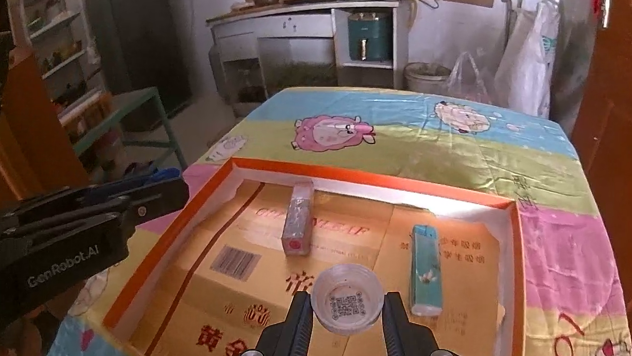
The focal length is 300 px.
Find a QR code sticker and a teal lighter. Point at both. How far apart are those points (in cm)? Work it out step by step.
QR code sticker: pixel (343, 305), depth ≈ 12.2 cm
Teal lighter: pixel (426, 266), depth ≈ 21.8 cm
Offset across the image ≈ 6.0 cm
Depth offset = 21.8 - 12.2 = 9.6 cm
Total distance = √(offset across the image² + depth offset²) = √(6.0² + 9.6²) = 11.3 cm
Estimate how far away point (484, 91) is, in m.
1.047
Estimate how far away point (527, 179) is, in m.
0.312
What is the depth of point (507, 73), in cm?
108.4
